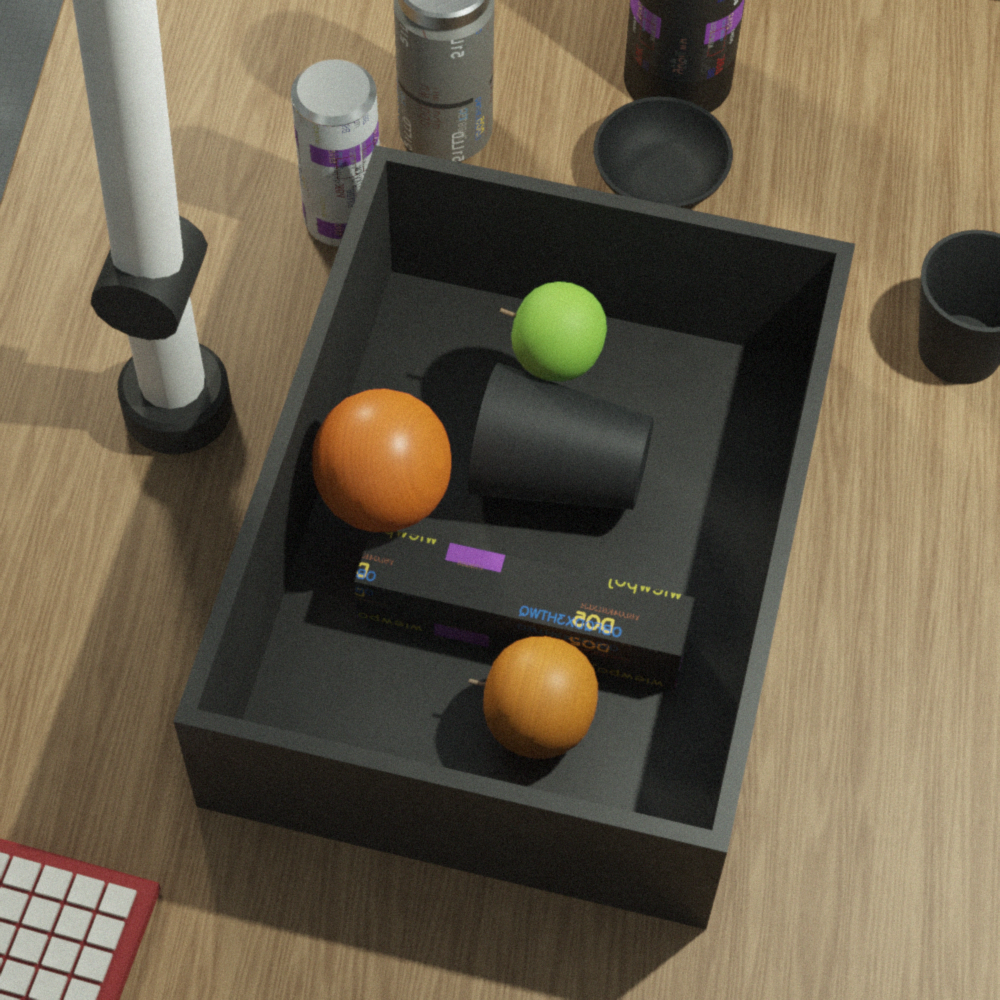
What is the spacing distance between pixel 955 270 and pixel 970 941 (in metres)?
0.431

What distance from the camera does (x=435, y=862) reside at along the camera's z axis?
129.8 cm

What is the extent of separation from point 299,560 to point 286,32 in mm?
424

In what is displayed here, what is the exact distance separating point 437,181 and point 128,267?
0.722 feet

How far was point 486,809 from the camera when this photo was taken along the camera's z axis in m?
1.210

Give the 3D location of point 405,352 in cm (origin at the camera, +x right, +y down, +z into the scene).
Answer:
(-6.1, -9.5, 147.0)

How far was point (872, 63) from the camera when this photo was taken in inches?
62.94

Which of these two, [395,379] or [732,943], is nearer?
[732,943]

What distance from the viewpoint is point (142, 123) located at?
46.12 inches

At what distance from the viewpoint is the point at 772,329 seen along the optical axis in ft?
4.765

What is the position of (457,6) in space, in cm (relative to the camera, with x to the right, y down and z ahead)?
(-2.7, -30.8, 142.4)

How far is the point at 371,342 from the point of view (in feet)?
4.835

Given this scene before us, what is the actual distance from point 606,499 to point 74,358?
1.193ft

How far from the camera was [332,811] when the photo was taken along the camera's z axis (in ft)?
4.163

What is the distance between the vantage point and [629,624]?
1.324m

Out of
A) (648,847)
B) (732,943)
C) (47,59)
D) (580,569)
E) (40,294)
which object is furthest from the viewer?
(47,59)

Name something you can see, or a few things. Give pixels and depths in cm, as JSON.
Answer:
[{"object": "bowl", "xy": [663, 151], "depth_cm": 155.3}, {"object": "cup", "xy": [556, 444], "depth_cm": 135.4}]

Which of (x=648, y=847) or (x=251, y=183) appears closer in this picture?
(x=648, y=847)
